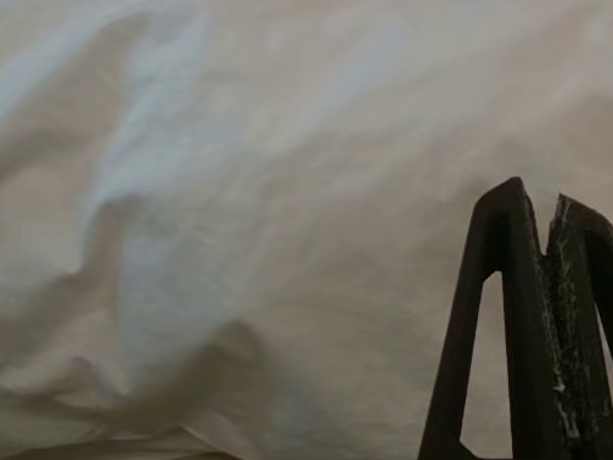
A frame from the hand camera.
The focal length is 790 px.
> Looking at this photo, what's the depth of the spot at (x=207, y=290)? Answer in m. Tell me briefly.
Close to 0.389 meters.
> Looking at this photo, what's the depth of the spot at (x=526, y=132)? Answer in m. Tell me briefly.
Close to 0.357 meters.
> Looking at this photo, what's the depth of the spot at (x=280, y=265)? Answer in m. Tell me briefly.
Close to 0.378 meters.
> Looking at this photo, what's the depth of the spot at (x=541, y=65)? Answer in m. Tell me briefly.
Close to 0.367 meters.
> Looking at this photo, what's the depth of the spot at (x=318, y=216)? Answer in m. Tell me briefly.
Close to 0.371 meters.
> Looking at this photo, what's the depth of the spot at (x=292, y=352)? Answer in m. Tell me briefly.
Close to 0.389 meters.
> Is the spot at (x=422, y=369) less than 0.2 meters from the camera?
nope
